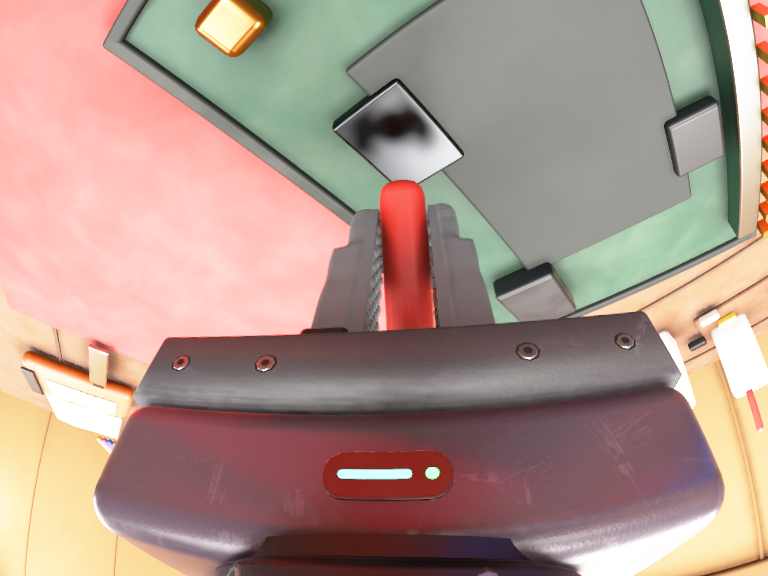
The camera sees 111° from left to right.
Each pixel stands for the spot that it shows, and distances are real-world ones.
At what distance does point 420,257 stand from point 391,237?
1.3 centimetres

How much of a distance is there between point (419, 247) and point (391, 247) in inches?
0.40

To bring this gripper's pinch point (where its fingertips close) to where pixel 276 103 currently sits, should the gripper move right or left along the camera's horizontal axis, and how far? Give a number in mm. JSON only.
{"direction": "left", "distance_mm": 55}

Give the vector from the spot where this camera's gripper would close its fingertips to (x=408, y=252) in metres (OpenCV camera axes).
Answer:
(0.000, 0.012, -0.018)

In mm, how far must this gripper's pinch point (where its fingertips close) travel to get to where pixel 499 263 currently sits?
107

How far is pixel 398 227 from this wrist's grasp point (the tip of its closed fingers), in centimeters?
1.7

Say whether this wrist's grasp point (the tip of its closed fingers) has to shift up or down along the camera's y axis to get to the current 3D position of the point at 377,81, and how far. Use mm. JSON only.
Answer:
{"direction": "up", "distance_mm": 57}

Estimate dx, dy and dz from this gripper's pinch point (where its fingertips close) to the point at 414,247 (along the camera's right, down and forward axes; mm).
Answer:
(2, 10, -18)

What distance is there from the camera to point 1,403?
2.786ft

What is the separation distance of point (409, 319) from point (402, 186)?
0.050 metres

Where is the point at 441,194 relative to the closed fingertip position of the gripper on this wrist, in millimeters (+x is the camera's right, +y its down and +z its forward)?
(21, -23, 38)

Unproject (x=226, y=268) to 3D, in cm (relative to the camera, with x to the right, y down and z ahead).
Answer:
(-11.0, -1.4, 26.2)

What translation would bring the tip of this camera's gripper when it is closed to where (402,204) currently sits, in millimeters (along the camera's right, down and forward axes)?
(-2, -6, -16)

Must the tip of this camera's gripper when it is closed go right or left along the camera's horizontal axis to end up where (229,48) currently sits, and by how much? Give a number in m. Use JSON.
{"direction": "left", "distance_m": 0.064}

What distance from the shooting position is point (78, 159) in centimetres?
17.5

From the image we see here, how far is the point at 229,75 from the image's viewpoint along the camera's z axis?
5.56 inches

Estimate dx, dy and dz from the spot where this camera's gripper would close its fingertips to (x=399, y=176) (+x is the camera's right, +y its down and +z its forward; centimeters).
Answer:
(-0.2, -2.7, 1.9)

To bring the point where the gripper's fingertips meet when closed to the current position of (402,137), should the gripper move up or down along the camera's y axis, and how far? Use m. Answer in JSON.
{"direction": "up", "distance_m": 0.040}

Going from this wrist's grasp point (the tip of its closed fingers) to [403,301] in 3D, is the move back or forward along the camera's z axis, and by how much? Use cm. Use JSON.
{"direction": "back", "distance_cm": 1.9}

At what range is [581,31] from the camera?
120 mm
